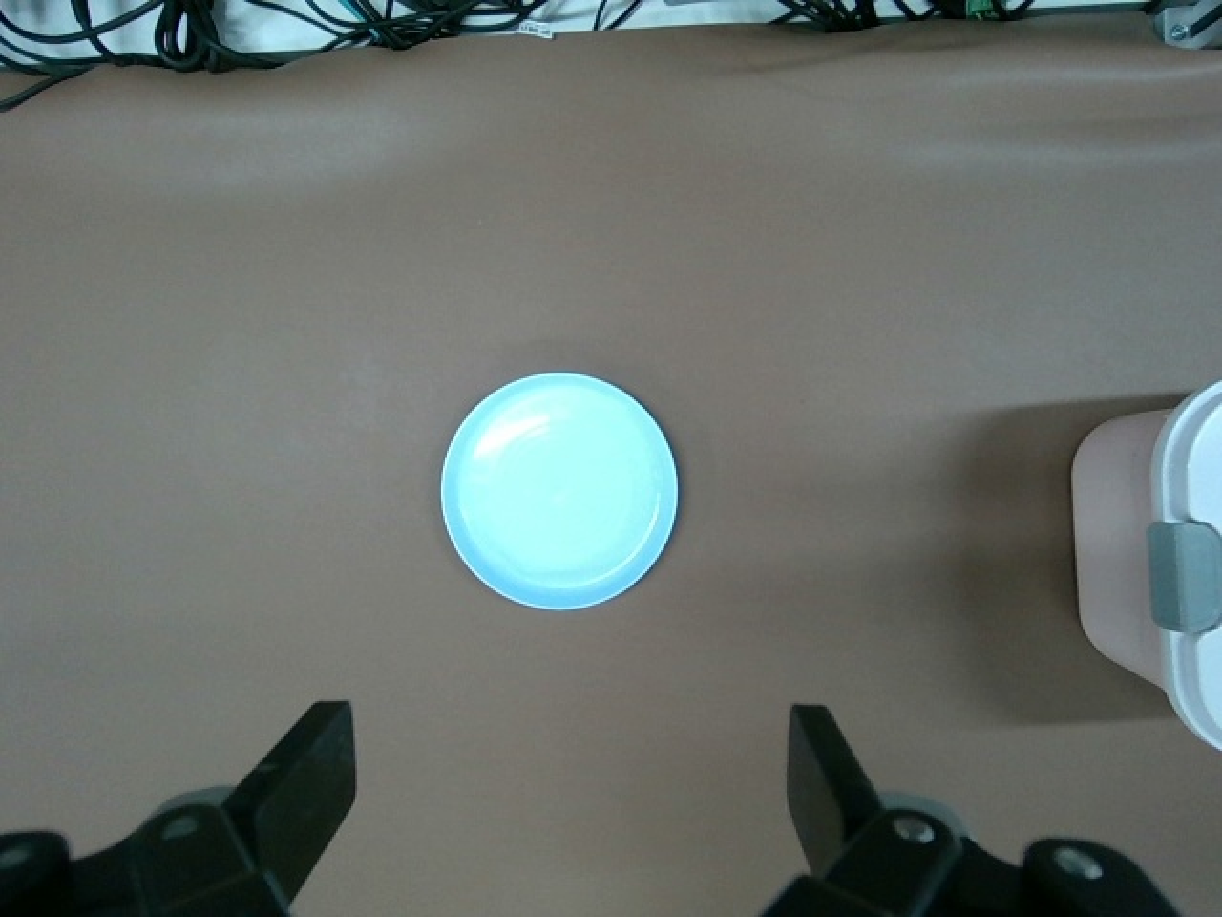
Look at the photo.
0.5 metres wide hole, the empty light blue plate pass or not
yes
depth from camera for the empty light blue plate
roughly 0.592 metres
